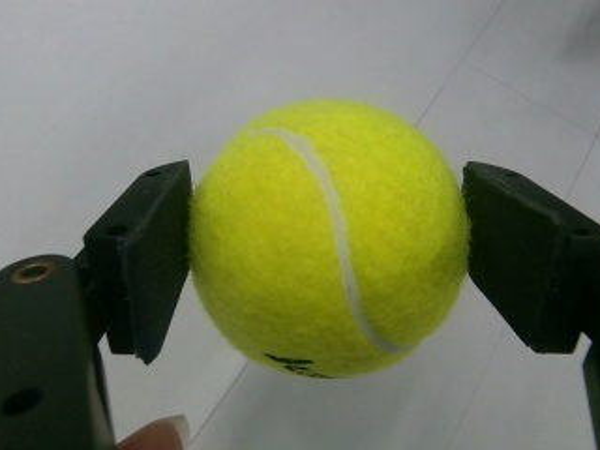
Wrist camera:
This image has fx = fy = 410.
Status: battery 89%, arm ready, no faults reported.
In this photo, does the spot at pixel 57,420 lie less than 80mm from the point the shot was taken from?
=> Yes.
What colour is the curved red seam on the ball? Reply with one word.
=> White
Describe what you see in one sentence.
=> A yellow-green tennis ball is between two black gripper fingers above a pale floor with thin lines, and a human fingertip shows at the bottom left.
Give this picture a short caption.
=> Tennis ball between gripper fingers
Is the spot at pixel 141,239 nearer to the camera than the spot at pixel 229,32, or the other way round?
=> spot at pixel 141,239
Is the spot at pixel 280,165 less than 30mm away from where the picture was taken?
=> No.
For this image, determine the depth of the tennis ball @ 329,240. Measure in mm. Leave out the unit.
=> 63
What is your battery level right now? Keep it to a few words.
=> Battery at 89%
